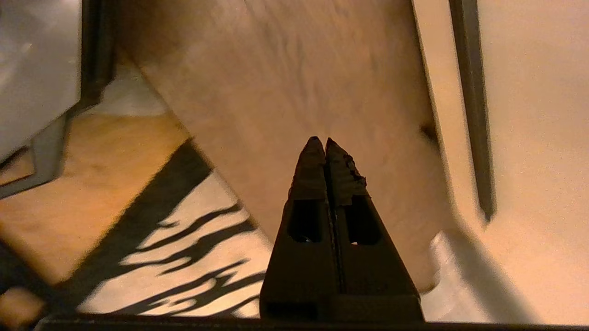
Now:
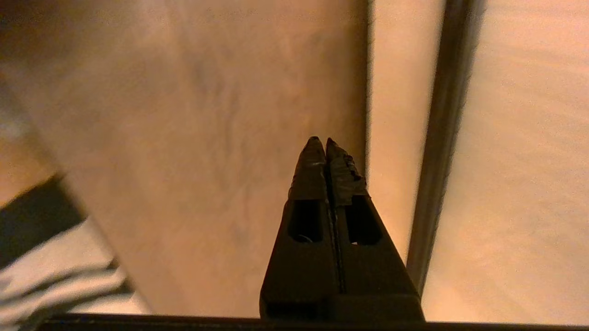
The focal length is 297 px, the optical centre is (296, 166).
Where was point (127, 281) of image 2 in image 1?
[251, 219]
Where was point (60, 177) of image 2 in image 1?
[191, 141]
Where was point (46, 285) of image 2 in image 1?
[199, 225]
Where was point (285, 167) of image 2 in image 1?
[355, 100]
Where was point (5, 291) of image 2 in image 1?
[177, 231]
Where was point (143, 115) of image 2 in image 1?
[234, 80]
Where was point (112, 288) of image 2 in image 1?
[241, 226]
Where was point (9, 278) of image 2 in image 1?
[176, 221]
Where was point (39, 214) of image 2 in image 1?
[184, 171]
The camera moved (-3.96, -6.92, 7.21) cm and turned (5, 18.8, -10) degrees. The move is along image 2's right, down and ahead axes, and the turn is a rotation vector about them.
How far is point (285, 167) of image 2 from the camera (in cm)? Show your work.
Same point in image 1: (355, 100)
Lens distortion: small
Corrected for the turn = (355, 100) rotated by (-5, -18.8, 10) degrees = (265, 130)
Shift in y = 130 - 167 = -37 px
Pixels from centre = 130 - 166 = -36 px
Depth = (focal length * move down - pixels from centre * move ahead) / shift = (297 * (-6.92) - (-36) * 7.21) / (-37) = (-2055.24 - (-259.56)) / (-37) = -1795.68 / (-37) = 48.5 cm
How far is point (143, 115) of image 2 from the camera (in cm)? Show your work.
Same point in image 1: (234, 80)
Lens distortion: small
Corrected for the turn = (234, 80) rotated by (-5, -18.8, 10) degrees = (140, 79)
Shift in y = 79 - 115 = -36 px
Pixels from centre = 79 - 166 = -87 px
Depth = (focal length * move down - pixels from centre * move ahead) / shift = (297 * (-6.92) - (-87) * 7.21) / (-36) = (-2055.24 - (-627.27)) / (-36) = -1427.97 / (-36) = 39.7 cm
